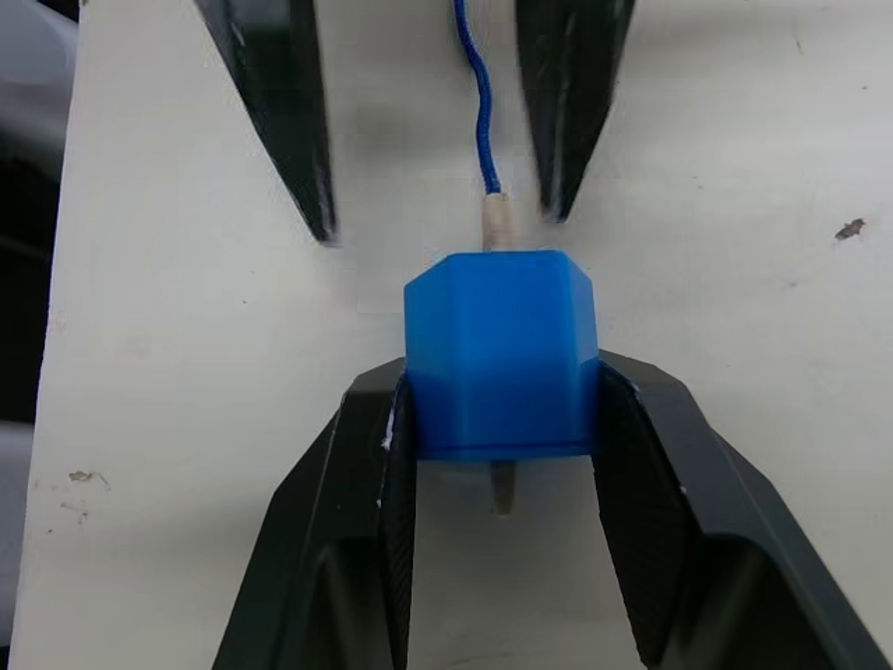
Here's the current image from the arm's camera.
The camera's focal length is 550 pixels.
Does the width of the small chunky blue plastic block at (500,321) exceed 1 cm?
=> Yes
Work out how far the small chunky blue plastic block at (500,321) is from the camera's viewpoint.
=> 79 mm
